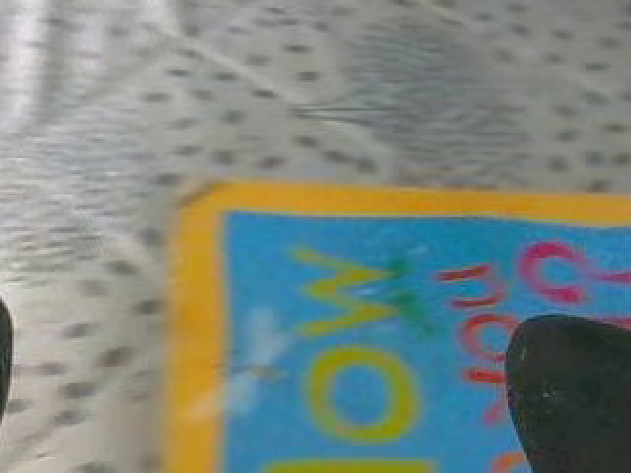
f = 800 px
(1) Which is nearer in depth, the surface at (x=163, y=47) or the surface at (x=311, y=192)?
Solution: The surface at (x=311, y=192).
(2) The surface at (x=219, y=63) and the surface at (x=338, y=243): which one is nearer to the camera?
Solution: The surface at (x=338, y=243).
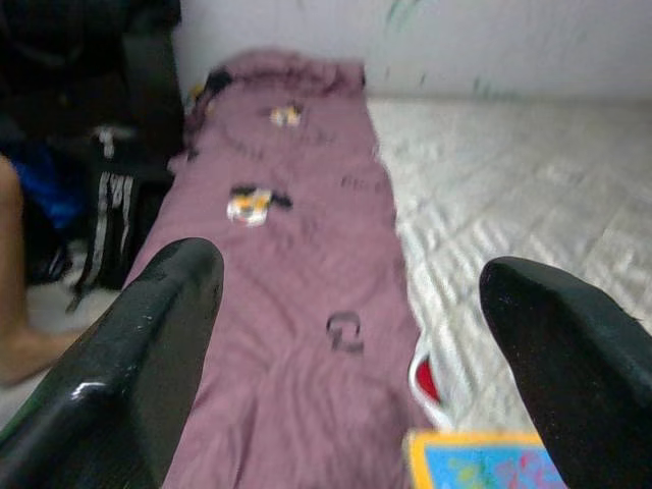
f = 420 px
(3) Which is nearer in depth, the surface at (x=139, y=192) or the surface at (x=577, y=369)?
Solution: The surface at (x=577, y=369).
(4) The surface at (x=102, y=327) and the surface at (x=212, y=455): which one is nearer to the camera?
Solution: The surface at (x=102, y=327).
